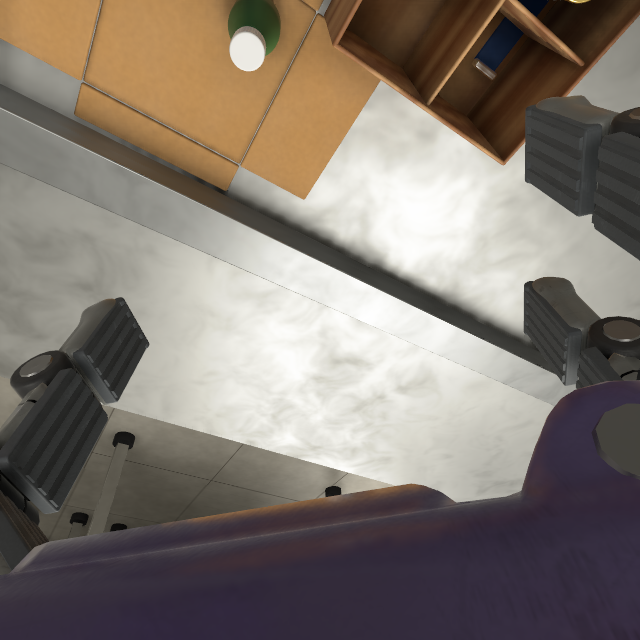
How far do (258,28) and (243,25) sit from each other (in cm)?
1.3

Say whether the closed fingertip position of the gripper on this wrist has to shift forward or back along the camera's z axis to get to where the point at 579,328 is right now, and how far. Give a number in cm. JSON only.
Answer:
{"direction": "back", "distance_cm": 2.3}

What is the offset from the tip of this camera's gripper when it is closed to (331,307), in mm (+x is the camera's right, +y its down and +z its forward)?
(13, -1, 356)

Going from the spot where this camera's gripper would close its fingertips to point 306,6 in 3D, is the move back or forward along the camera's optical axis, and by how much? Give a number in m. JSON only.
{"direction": "forward", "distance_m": 0.195}

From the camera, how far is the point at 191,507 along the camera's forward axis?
2.56 m

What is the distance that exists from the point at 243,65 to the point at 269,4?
2.99 inches

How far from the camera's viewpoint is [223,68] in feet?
1.21

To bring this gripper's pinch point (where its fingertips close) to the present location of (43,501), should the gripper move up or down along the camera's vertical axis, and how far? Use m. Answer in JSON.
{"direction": "down", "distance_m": 0.054}

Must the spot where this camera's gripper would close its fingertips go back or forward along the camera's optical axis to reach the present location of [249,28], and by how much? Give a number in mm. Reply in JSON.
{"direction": "forward", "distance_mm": 131}

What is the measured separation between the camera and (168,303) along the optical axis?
0.53m

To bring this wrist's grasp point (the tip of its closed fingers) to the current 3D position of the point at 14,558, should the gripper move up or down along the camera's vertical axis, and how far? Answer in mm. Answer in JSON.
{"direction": "down", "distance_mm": 52}

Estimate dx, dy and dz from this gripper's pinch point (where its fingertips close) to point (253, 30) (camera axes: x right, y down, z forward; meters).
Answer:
(-0.041, -0.165, 0.131)

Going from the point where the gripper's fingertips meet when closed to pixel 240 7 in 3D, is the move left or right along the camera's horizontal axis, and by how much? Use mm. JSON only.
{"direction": "left", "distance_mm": 54}

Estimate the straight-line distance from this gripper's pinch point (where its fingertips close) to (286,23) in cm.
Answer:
29.6

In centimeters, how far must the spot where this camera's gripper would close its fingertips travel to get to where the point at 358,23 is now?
29.6

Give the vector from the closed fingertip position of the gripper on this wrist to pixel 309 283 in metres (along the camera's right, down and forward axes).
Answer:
(-0.011, -0.026, 0.332)

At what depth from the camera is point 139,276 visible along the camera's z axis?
50.5cm

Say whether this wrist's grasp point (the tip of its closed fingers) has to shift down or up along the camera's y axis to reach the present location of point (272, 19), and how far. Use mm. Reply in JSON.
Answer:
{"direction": "up", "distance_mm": 196}

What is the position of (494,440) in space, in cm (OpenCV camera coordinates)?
(29.8, 20.5, 77.1)

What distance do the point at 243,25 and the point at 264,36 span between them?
18mm
